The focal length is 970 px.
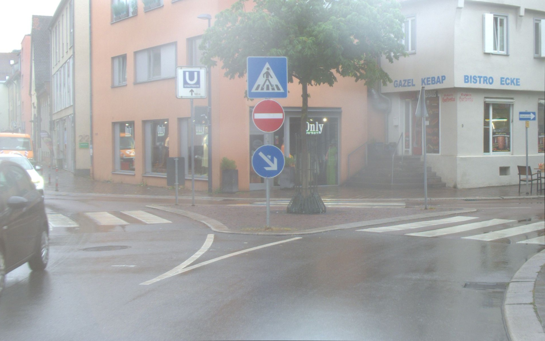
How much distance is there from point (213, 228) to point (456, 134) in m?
17.4

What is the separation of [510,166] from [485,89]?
302cm

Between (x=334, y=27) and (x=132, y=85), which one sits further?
(x=132, y=85)

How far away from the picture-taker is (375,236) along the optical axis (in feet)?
56.4

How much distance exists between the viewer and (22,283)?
11.1 metres

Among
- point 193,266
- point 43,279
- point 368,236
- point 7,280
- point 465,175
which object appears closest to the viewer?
point 7,280

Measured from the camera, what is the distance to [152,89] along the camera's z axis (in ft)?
131

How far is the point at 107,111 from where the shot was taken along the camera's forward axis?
1785 inches

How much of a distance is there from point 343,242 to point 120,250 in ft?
11.9

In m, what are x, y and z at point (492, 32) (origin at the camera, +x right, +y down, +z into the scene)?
(7.64, -4.60, 33.54)

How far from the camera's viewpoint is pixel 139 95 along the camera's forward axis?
41262mm

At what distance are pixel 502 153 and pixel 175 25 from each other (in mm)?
13222

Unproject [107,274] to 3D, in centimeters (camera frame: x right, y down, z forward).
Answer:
(-207, 135, 1235)

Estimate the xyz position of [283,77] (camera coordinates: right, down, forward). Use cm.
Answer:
(23, -158, 1738)

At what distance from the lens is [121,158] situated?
143ft

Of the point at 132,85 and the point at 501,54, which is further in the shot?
the point at 132,85

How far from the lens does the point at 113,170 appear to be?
146 feet

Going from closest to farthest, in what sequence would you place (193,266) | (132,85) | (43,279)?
1. (43,279)
2. (193,266)
3. (132,85)

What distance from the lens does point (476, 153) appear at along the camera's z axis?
3356 centimetres

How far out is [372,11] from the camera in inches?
814

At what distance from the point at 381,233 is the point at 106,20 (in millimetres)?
30431

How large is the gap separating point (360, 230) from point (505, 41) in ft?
59.3

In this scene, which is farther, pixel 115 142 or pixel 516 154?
pixel 115 142
